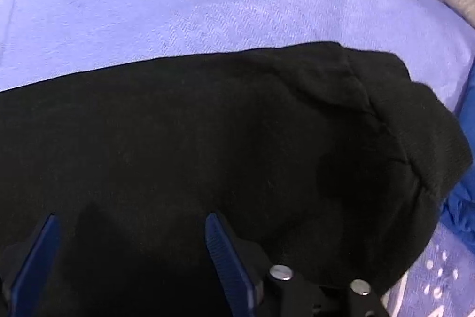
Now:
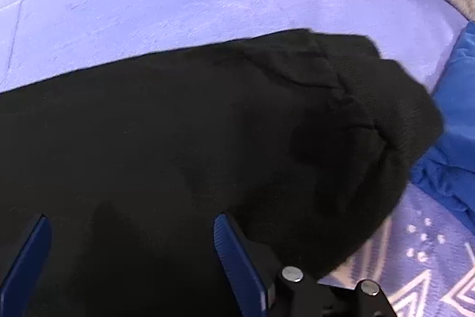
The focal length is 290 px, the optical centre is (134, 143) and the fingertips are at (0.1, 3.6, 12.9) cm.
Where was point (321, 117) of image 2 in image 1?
[351, 144]
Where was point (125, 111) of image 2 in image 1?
[132, 124]
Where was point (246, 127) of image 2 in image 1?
[271, 151]
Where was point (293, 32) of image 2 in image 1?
[320, 45]
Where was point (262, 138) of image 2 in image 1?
[288, 165]
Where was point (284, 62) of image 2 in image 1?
[313, 79]
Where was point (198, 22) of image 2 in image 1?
[212, 26]
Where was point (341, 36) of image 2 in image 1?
[371, 54]
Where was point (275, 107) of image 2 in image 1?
[303, 131]
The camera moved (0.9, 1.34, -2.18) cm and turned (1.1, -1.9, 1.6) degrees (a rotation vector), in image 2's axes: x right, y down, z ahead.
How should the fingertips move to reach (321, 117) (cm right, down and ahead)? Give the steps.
In image 1: (351, 144)
Lens distortion: too large to triangulate
Depth by eye ≈ 12.5 cm
Right of the camera ≈ 9.5 cm
Down from the camera ≈ -1.3 cm
From the fingertips = (right, down, depth) - fingertips = (9.5, -1.3, 12.5) - (0.1, 3.6, 12.9) = (9.4, -4.9, -0.4) cm
Would closing now pinch that exact spot? no
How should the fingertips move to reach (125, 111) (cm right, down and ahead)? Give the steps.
In image 1: (132, 124)
Lens distortion: small
Corrected for the turn = (132, 124) rotated by (-1.1, 1.9, -1.6) degrees = (141, 130)
Disparity in y = 130 - 111 = 19 px
Pixels from centre = 130 - 143 = -13 px
Depth = (focal length × move down - pixels from centre × move ahead) / disparity = (290 × 1.34 - (-13) × (-2.18)) / 19 = (388.6 - 28.34) / 19 = 360.26 / 19 = 19.0 cm
Right of the camera = (x - centre x) × depth / focal length = (125 - 134) × 19.0 / 290 = -0.6 cm
Down from the camera = (y - centre y) × depth / focal length = (111 - 143) × 19.0 / 290 = -2.1 cm
From the fingertips = (right, down, depth) - fingertips = (-0.6, -2.1, 19.0) - (0.1, 3.6, 12.9) = (-0.7, -5.7, 6.1) cm
Would closing now pinch that exact spot? no
